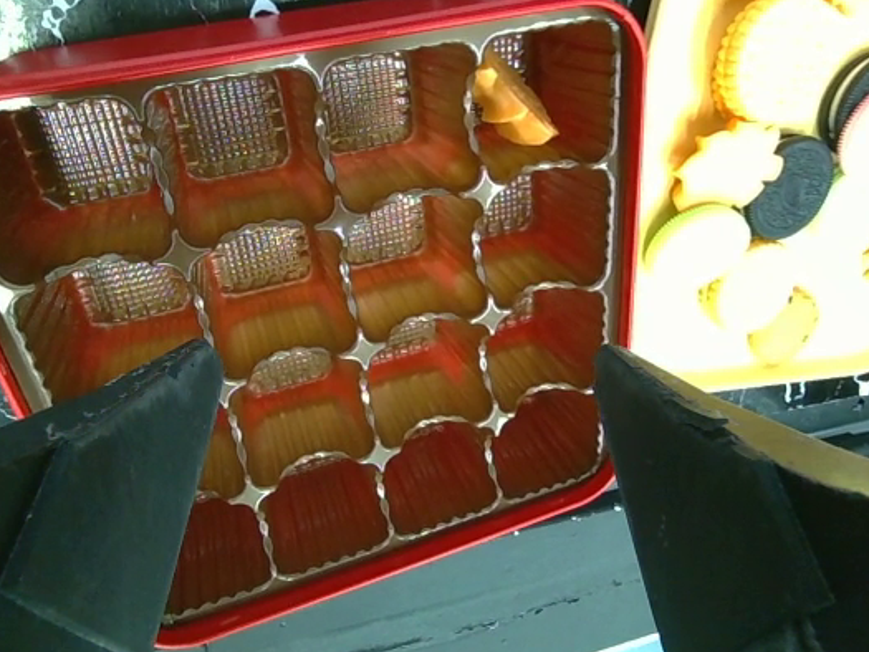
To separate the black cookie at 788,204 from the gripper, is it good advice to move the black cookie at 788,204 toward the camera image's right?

yes

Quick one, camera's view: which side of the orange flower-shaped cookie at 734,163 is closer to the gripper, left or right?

left

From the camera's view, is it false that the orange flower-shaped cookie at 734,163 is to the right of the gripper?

no

